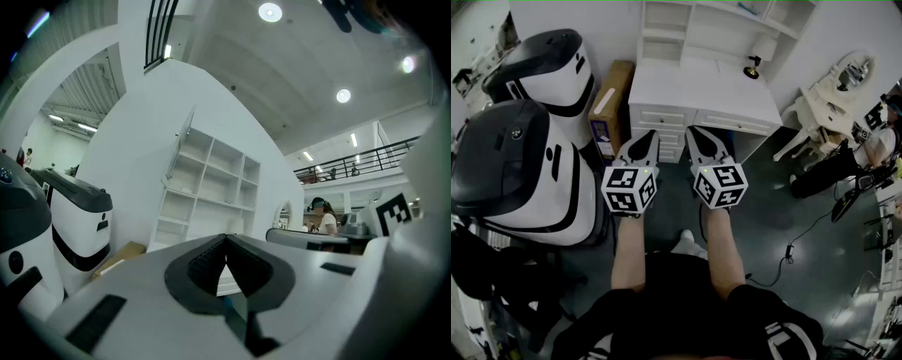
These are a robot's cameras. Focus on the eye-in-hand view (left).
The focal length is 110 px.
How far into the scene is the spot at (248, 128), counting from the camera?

Roughly 5.8 ft from the viewpoint.

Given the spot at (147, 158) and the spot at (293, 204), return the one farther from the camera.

The spot at (293, 204) is farther.

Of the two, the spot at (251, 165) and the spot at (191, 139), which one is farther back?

The spot at (251, 165) is more distant.

